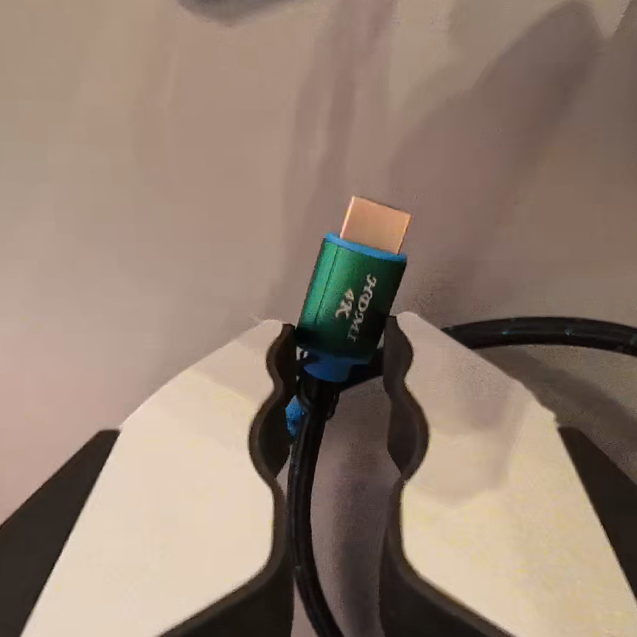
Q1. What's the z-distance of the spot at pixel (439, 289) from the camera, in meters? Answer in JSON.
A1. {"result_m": 0.178}

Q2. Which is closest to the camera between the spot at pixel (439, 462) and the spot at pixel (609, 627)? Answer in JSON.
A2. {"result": "spot at pixel (609, 627)"}

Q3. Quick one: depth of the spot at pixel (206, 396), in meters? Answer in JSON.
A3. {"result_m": 0.101}

